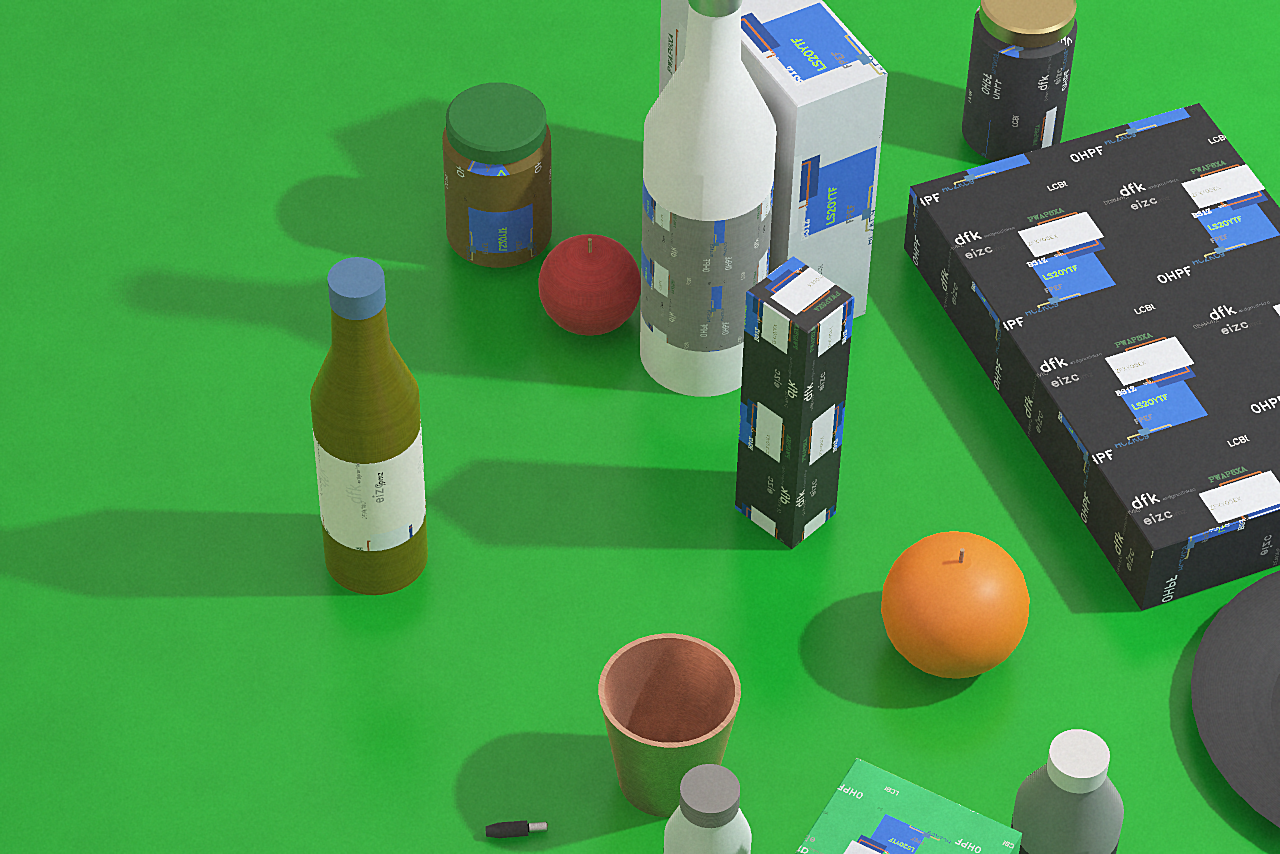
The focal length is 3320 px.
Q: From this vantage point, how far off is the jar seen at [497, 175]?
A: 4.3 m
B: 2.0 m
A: B
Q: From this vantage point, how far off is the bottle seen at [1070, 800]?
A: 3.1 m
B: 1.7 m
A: B
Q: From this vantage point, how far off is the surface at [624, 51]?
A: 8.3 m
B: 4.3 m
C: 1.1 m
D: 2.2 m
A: D
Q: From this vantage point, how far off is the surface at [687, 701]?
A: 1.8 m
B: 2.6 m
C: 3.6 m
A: A
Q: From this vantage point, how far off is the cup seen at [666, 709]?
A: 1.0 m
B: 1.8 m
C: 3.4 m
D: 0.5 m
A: B
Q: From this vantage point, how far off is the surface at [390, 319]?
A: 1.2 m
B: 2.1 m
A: B
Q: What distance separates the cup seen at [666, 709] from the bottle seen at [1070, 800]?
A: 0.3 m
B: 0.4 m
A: A
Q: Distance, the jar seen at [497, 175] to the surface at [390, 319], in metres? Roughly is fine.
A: 0.1 m.
